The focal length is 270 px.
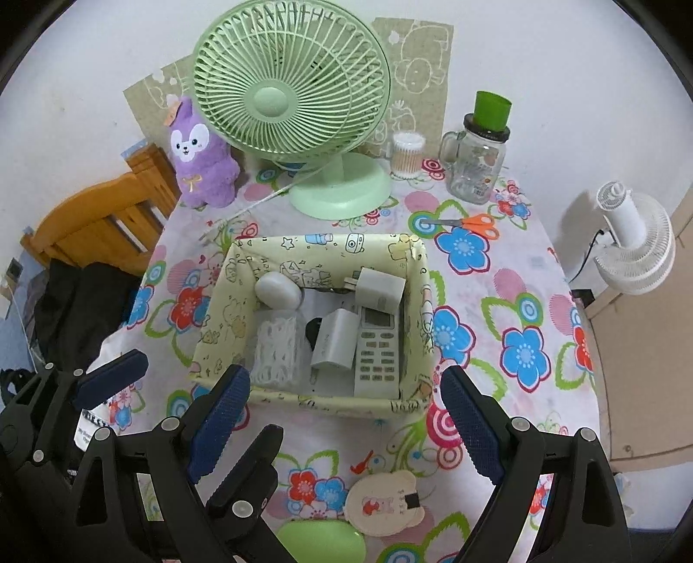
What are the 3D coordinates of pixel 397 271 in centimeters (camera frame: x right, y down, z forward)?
(5.6, -2.6, 27.6)

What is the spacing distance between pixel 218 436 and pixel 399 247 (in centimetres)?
21.8

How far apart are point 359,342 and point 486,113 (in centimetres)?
34.6

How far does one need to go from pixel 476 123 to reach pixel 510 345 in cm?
30.6

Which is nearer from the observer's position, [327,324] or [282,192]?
[327,324]

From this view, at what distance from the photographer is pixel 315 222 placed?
39.9cm

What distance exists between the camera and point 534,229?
0.363 metres

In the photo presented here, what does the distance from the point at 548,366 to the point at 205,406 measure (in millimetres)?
360

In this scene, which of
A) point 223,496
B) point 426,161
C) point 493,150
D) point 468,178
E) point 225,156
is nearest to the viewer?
point 223,496

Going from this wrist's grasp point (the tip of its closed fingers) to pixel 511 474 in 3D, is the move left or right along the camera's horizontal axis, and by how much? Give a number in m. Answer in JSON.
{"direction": "right", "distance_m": 0.043}

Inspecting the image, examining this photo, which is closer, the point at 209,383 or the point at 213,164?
the point at 209,383

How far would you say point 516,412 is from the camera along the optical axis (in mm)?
239

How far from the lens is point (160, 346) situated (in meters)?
0.316

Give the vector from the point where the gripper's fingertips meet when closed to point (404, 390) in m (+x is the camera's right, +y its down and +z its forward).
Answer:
(0.054, 0.050, 0.100)

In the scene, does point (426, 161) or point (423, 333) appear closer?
point (423, 333)

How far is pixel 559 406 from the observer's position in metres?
0.230

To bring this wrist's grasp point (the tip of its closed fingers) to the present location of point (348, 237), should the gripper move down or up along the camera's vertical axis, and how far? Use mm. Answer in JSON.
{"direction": "up", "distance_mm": 93}

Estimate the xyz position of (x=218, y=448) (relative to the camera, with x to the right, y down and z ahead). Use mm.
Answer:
(-45, 54, 77)

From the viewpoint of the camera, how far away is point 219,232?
411 mm

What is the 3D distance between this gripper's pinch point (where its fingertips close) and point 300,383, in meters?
0.155

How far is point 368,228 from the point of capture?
15.03 inches

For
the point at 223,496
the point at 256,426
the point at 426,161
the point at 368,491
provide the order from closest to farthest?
1. the point at 223,496
2. the point at 368,491
3. the point at 256,426
4. the point at 426,161

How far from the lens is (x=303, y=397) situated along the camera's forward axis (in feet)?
0.598

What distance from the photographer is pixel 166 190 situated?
453 mm

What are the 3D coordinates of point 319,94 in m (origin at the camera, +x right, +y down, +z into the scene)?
(-0.022, -0.181, 0.188)

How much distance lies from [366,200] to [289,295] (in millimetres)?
204

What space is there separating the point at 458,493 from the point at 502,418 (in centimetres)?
22.6
